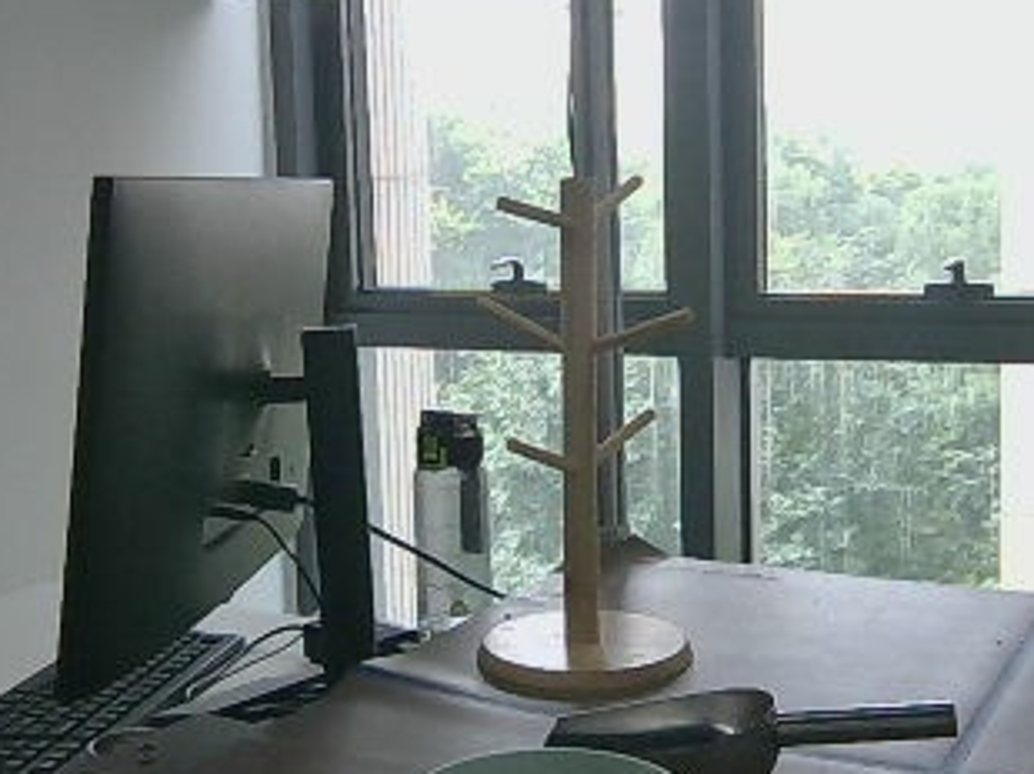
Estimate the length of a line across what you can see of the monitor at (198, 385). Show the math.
True size ≈ 31.7 cm
Endpoints: (179, 637), (214, 178)
Apparent size = √((214 − 179)² + (637 − 178)²) = 460 px
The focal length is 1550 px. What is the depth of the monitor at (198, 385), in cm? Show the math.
Depth = focal length × true size ÷ apparent size = 1550 × 31.7 ÷ 460 = 106.8 cm
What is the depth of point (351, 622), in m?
1.172
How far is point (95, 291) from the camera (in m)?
0.908
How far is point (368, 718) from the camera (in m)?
0.995
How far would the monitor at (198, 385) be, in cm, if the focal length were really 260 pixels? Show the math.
Depth = focal length × true size ÷ apparent size = 260 × 31.7 ÷ 460 = 17.9 cm
